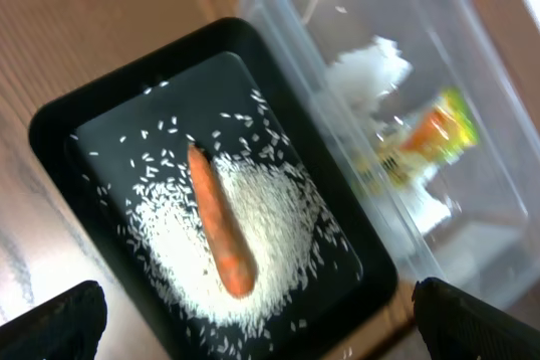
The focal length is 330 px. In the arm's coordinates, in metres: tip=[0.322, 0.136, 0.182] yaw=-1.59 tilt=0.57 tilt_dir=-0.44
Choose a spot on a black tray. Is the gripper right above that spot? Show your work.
Black tray: pixel (222, 50)
Spot straight below the gripper: (199, 233)
Offset right in the image ≈ 0.017 m
Offset up in the image ≈ 0.161 m
Image right, in the arm's axes = (cos(yaw), sin(yaw)) = (cos(-1.59), sin(-1.59)) = (-0.019, -1.000)
Image up, in the arm's axes = (-sin(yaw), cos(yaw)) = (1.000, -0.019)
Move = offset right × image right + offset up × image up = 0.017 × (-0.019, -1.000) + 0.161 × (1.000, -0.019) = (0.161, -0.020) m
New position = tip + move = (0.322, 0.136) + (0.161, -0.020) = (0.483, 0.116) m
Distance to move = √(0.161² + (-0.020)²) = 0.162 m
Lined up (within 0.02 m)? 0.162 ≥ 0.02, so no
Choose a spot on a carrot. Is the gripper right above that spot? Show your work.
Carrot: pixel (227, 242)
Spot straight below the gripper: (199, 233)
Offset right in the image ≈ 0.020 m
Offset up in the image ≈ -0.006 m
Image right, in the arm's axes = (cos(yaw), sin(yaw)) = (cos(-1.59), sin(-1.59)) = (-0.019, -1.000)
Image up, in the arm's axes = (-sin(yaw), cos(yaw)) = (1.000, -0.019)
Move = offset right × image right + offset up × image up = 0.020 × (-0.019, -1.000) + (-0.006) × (1.000, -0.019) = (-0.006, -0.020) m
New position = tip + move = (0.322, 0.136) + (-0.006, -0.020) = (0.316, 0.116) m
Distance to move = √((-0.006)² + (-0.020)²) = 0.021 m
Lined up (within 0.02 m)? 0.021 ≥ 0.02, so no
